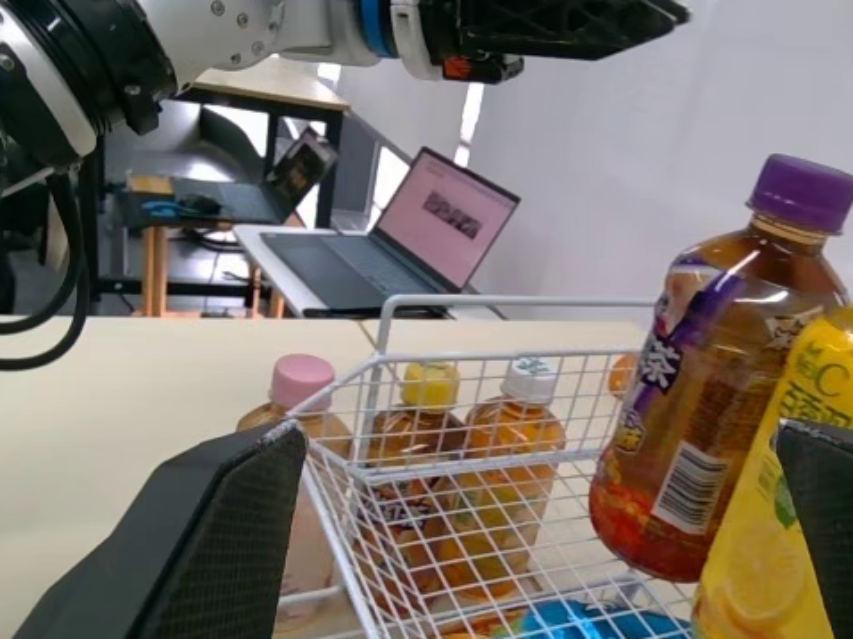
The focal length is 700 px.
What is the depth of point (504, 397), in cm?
39.0
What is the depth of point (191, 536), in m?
0.07
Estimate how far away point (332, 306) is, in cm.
106.1
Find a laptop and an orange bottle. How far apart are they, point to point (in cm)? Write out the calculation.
Laptop: at (447, 213), depth: about 126.9 cm
Orange bottle: at (300, 377), depth: about 33.4 cm
Gap across the image: about 30.5 cm
Depth gap = 126.9 - 33.4 = 93.5 cm
Straight-line distance = sqrt(gap across the image^2 + depth gap^2) = sqrt(30.5^2 + 93.5^2) = 98.3 cm
